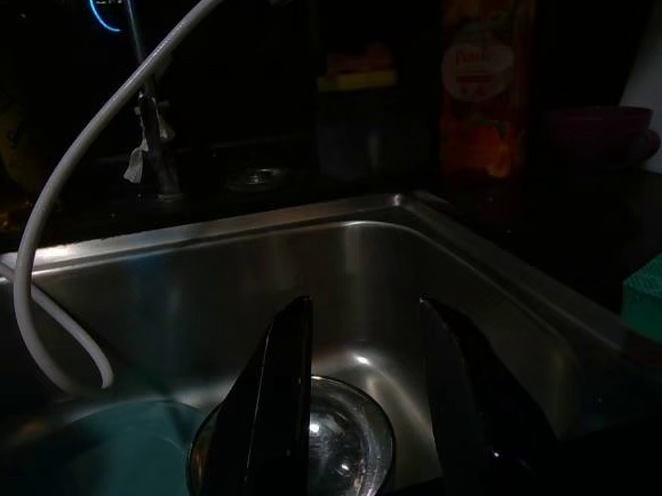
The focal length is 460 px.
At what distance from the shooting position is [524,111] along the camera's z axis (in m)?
0.484

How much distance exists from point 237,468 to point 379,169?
0.520 m

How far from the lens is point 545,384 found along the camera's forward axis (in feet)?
0.982

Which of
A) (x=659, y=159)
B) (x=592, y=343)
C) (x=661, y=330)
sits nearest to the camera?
(x=661, y=330)

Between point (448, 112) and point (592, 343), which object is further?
point (448, 112)

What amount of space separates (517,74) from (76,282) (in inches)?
19.48

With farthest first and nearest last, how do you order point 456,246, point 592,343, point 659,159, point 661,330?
point 659,159, point 456,246, point 592,343, point 661,330

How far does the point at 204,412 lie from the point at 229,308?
0.118 meters

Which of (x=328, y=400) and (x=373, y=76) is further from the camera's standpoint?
(x=373, y=76)

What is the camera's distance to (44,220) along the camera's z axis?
0.359 meters

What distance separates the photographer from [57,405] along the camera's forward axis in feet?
1.667

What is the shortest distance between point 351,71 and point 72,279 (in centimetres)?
37.2

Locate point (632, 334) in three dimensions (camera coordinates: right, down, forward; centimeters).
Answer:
(16.7, 4.8, 25.7)

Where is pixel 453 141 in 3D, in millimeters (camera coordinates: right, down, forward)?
(137, -120, 519)

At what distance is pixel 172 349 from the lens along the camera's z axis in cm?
52.1

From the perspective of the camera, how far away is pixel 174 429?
496 mm

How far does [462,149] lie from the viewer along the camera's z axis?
51.4cm

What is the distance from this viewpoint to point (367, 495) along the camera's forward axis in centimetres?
37.5

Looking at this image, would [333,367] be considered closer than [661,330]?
No

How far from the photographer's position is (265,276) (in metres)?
0.518

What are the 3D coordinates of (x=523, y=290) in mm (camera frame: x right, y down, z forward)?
(138, 31, 334)

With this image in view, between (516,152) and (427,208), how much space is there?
0.113 metres

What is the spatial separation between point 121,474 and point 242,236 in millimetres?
264
